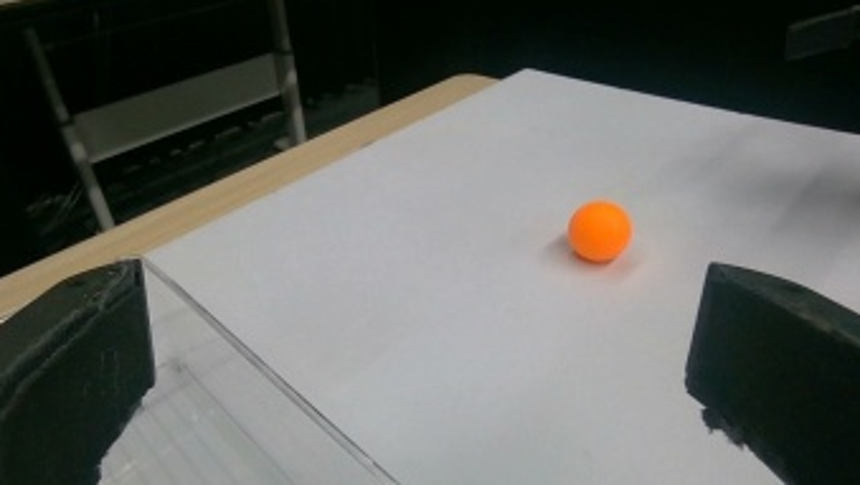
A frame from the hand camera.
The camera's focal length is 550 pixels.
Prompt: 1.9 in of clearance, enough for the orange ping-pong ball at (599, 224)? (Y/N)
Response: Y

